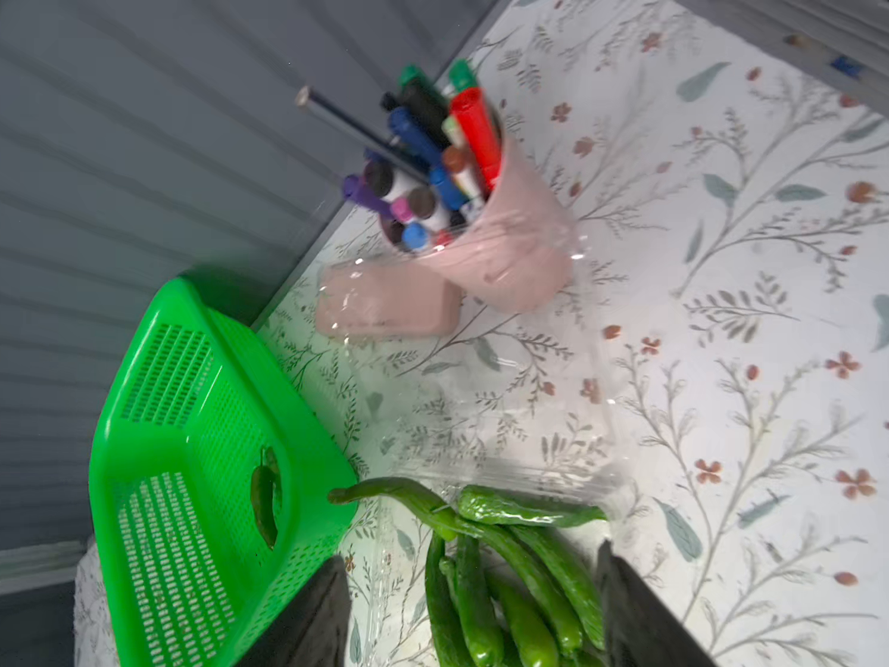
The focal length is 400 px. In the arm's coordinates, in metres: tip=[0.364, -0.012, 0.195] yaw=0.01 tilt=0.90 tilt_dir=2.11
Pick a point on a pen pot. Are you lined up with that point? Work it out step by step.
Pen pot: pixel (510, 256)
Spot straight below the gripper: (644, 514)
Offset right in the picture ≈ -0.046 m
Offset up in the picture ≈ 0.138 m
Picture right, in the arm's axes = (cos(yaw), sin(yaw)) = (cos(0.01), sin(0.01)) = (1.000, 0.010)
Picture up, in the arm's axes = (-sin(yaw), cos(yaw)) = (-0.010, 1.000)
Move = offset right · picture right + offset up · picture up = -0.046 · (1.000, 0.010) + 0.138 · (-0.010, 1.000) = (-0.047, 0.138) m
New position = tip + move = (0.364, -0.012) + (-0.047, 0.138) = (0.317, 0.126) m
Distance to move = √((-0.047)² + 0.138²) = 0.146 m
Lined up (within 0.02 m)? 0.146 ≥ 0.02, so no
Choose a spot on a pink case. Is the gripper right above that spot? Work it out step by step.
Pink case: pixel (379, 296)
Spot straight below the gripper: (644, 514)
Offset right in the picture ≈ -0.203 m
Offset up in the picture ≈ 0.166 m
Picture right, in the arm's axes = (cos(yaw), sin(yaw)) = (cos(0.01), sin(0.01)) = (1.000, 0.010)
Picture up, in the arm's axes = (-sin(yaw), cos(yaw)) = (-0.010, 1.000)
Move = offset right · picture right + offset up · picture up = -0.203 · (1.000, 0.010) + 0.166 · (-0.010, 1.000) = (-0.205, 0.164) m
New position = tip + move = (0.364, -0.012) + (-0.205, 0.164) = (0.159, 0.152) m
Distance to move = √((-0.205)² + 0.164²) = 0.263 m
Lined up (within 0.02 m)? 0.263 ≥ 0.02, so no
